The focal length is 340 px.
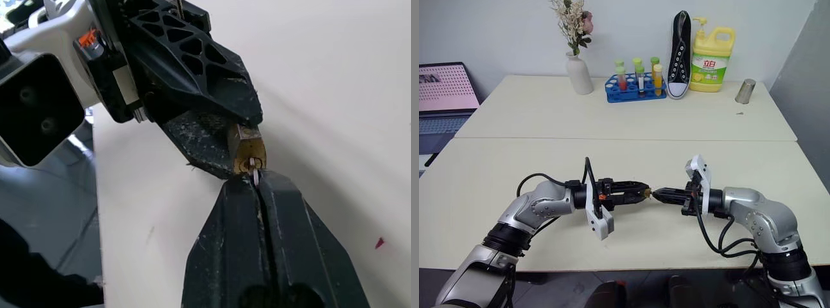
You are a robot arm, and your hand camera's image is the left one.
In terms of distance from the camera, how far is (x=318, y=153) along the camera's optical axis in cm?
20.9

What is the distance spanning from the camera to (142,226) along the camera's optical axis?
24.9cm

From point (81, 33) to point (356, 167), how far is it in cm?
15.9

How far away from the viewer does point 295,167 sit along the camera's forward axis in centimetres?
21.1

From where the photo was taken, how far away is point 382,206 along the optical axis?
0.549ft

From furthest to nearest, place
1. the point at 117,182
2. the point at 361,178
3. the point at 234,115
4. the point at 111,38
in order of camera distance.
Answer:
the point at 117,182, the point at 361,178, the point at 111,38, the point at 234,115

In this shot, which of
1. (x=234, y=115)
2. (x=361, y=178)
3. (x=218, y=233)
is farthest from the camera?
(x=361, y=178)

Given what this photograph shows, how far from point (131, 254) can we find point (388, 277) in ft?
0.529

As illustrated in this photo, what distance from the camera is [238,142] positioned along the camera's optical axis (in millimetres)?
102

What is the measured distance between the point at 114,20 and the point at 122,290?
16.8 centimetres

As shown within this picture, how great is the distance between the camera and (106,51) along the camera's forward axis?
13.6 cm

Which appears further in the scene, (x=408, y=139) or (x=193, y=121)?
(x=408, y=139)

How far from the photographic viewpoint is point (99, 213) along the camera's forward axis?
284mm

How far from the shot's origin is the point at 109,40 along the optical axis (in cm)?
13.3

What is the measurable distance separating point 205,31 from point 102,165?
0.694ft

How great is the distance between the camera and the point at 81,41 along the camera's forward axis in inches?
5.73

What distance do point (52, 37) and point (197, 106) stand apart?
0.086m

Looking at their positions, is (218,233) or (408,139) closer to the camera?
(218,233)

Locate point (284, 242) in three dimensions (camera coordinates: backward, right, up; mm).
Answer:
(-64, 15, -17)

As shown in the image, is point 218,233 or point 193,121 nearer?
point 218,233

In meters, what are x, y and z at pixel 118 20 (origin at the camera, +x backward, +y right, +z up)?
(-0.130, -0.033, 0.051)

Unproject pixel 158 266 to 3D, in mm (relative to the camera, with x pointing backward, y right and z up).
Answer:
(-218, -30, -72)
